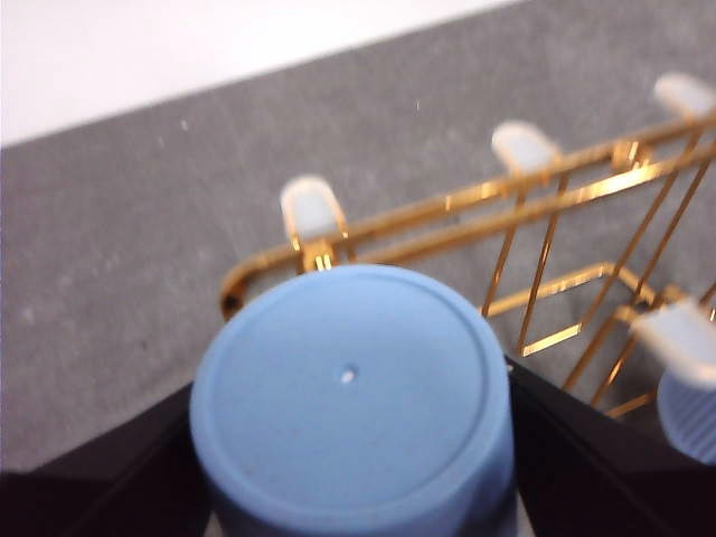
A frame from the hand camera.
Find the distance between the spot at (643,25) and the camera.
21.6 in

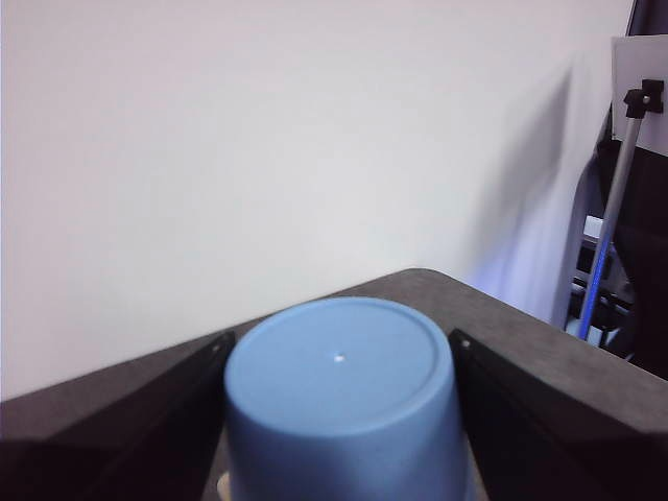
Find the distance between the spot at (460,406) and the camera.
4.6 in

